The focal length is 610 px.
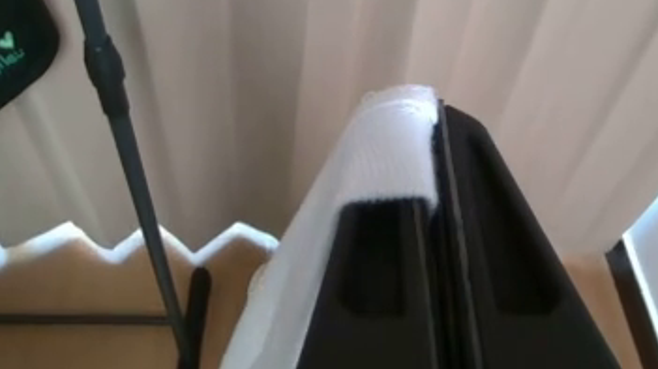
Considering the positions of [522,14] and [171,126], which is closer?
[522,14]

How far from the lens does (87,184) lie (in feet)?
3.97

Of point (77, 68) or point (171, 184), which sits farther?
point (171, 184)

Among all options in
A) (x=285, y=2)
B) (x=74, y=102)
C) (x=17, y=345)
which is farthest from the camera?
(x=17, y=345)

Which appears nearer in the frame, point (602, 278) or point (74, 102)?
point (74, 102)

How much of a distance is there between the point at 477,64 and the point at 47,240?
1.02 m

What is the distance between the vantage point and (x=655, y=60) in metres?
0.97

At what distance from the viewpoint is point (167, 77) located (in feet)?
3.15

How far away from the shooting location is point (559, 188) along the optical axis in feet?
4.21

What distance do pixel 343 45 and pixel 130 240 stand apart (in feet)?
2.47

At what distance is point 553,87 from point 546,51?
0.09 metres

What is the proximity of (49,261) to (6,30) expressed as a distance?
73.2 centimetres

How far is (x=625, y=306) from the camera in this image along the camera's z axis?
4.709 ft

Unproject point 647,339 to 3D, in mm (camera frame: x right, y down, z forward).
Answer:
(717, 350, 1340)

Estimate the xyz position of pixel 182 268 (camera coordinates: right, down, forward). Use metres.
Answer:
(-0.322, 0.185, 1.404)

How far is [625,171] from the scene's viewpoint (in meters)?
1.24

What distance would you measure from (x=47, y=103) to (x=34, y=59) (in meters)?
0.17

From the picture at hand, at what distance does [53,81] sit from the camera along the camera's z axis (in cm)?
99.2

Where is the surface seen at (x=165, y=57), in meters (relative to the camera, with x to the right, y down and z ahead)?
(-0.243, -0.193, 0.930)

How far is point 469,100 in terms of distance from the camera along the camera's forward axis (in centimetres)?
104.2

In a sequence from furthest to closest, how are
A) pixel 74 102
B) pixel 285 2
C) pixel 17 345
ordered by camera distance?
1. pixel 17 345
2. pixel 74 102
3. pixel 285 2

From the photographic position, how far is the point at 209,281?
137.7 centimetres

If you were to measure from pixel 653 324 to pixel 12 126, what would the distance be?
1.36 m
